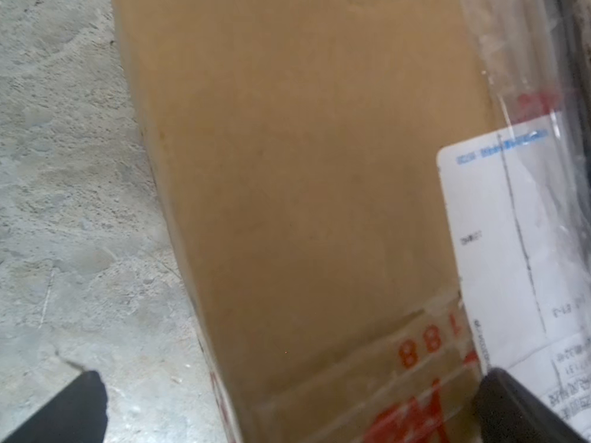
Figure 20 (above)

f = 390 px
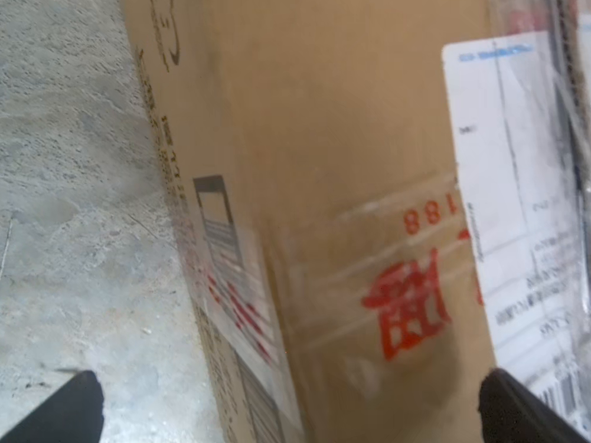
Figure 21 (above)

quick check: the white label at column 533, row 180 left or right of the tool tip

right

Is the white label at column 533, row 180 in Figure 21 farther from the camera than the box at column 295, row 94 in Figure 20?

yes

